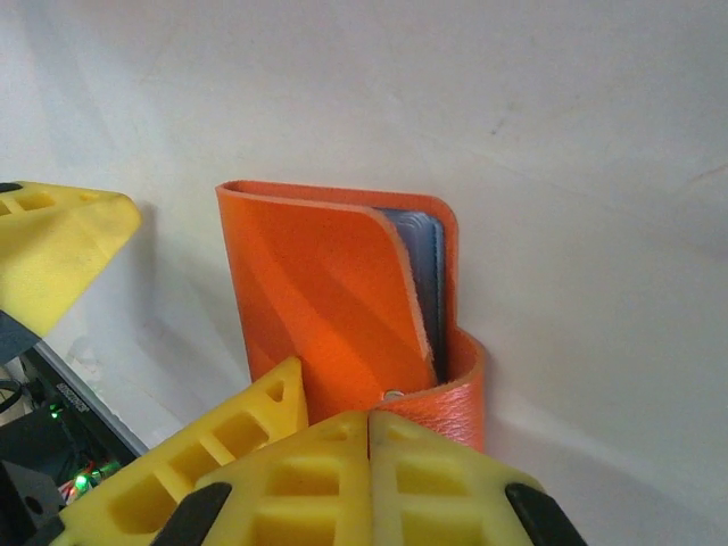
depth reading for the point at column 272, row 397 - 11.5 cm
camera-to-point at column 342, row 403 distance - 11.9 cm
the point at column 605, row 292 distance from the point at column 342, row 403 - 7.0 cm
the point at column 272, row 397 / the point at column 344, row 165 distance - 6.2 cm
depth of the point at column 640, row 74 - 6.8 cm
